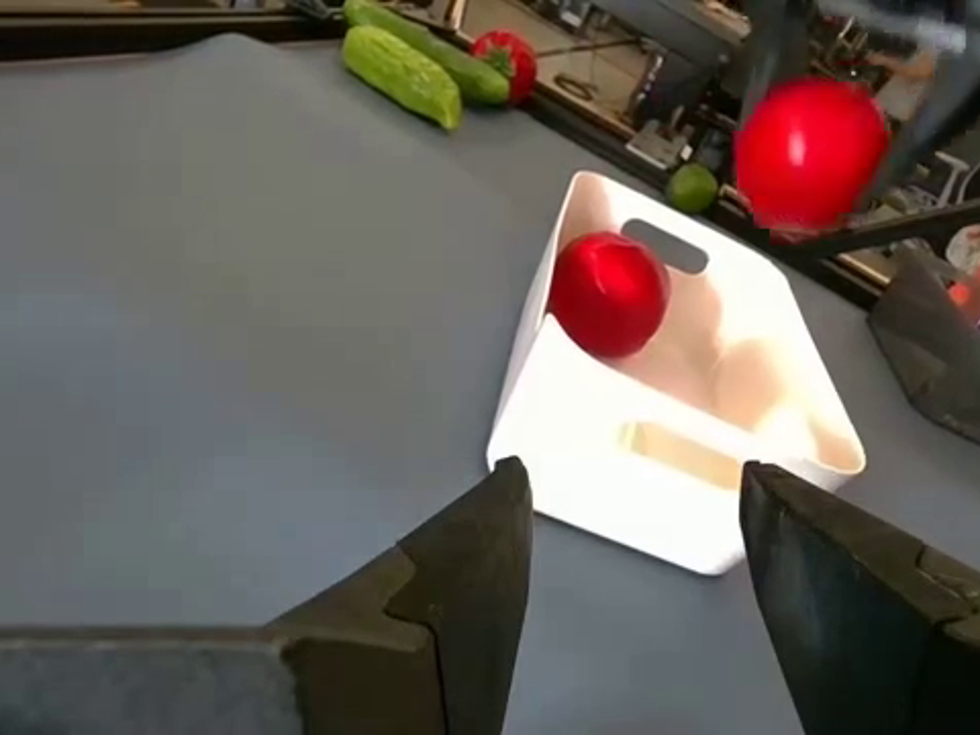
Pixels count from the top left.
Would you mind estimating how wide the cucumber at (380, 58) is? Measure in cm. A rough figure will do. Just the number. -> 4
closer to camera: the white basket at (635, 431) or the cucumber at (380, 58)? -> white basket
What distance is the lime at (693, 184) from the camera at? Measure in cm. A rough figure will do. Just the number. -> 68
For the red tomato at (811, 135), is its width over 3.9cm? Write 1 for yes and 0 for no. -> 1
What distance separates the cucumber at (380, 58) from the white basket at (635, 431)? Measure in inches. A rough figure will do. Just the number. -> 18
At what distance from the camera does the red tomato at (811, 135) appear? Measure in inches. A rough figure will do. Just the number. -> 11
